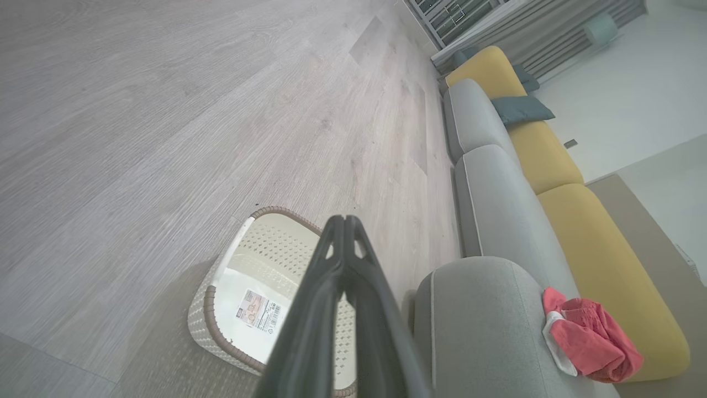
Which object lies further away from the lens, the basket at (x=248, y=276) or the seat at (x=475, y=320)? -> Probably the seat.
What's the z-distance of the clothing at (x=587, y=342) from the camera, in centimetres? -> It's roughly 50.9 centimetres from the lens.
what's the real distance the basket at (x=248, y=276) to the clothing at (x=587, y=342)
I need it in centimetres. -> 68.5 centimetres or so.
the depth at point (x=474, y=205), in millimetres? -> Approximately 1518 millimetres.
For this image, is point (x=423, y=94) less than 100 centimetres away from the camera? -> no
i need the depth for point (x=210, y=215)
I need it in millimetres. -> That's 534 millimetres.
